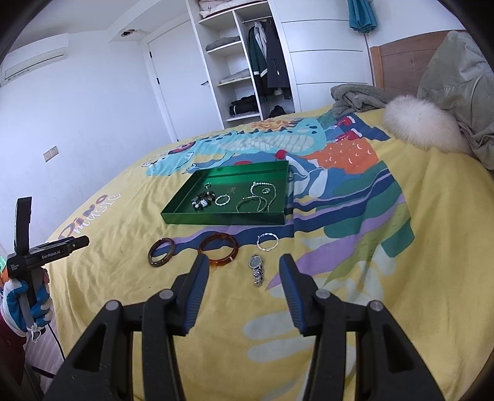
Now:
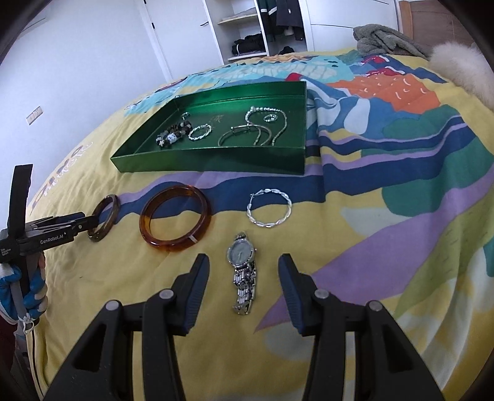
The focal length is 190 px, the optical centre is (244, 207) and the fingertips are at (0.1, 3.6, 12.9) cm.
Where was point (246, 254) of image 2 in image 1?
[258, 262]
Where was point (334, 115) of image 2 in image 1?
[304, 185]
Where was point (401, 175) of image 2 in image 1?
[338, 217]
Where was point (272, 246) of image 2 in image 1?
[270, 258]
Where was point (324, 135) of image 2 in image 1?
[296, 201]
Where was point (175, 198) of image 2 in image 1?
[215, 240]
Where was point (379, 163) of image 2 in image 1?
[326, 213]
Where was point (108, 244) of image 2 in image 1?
[171, 267]
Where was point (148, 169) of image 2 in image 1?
[190, 223]
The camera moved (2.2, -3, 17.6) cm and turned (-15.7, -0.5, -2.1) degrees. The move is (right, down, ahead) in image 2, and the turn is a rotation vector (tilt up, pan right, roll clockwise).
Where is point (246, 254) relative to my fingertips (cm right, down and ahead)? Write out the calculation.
Same point in image 1: (258, 262)
Lens distortion: small
Without the rotation = (258, 262) rotated by (15.7, 0.5, 2.1) degrees = (258, 209)
Disparity in y = 209 - 254 = -45 px
Pixels from centre = 209 - 207 = 2 px
Depth = (focal length · move down - pixels from centre · move ahead) / disparity = (190 · (-3) - 2 · 17.6) / (-45) = (-570 - 35.2) / (-45) = -605.2 / (-45) = 13.4 cm
Right of the camera = (x - centre x) · depth / focal length = (246 - 244) · 13.4 / 190 = 0.1 cm
Down from the camera = (y - centre y) · depth / focal length = (254 - 207) · 13.4 / 190 = 3.3 cm
Offset = (right, down, depth) - fingertips = (0.1, 3.3, 13.4) - (0.1, 3.6, 12.9) = (0.0, -0.3, 0.5) cm
Between the fingers? maybe
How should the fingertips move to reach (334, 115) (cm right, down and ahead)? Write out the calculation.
Same point in image 1: (304, 185)
Lens distortion: too large to triangulate
Depth by eye ≈ 22.9 cm
Right of the camera ≈ 13.0 cm
Down from the camera ≈ -13.4 cm
Offset = (right, down, depth) - fingertips = (13.0, -13.4, 22.9) - (0.1, 3.6, 12.9) = (12.9, -17.0, 10.0) cm
Between the fingers? no
